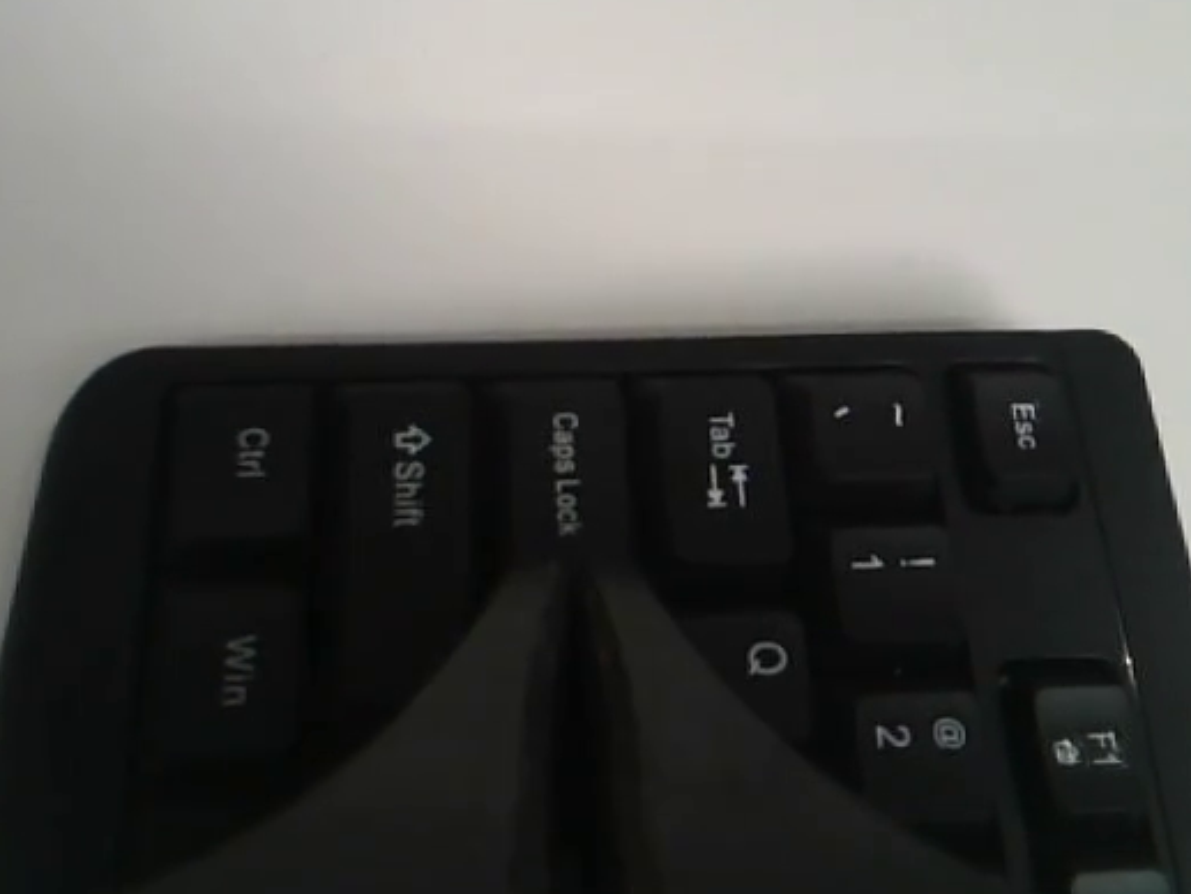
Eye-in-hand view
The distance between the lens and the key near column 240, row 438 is 13 cm.
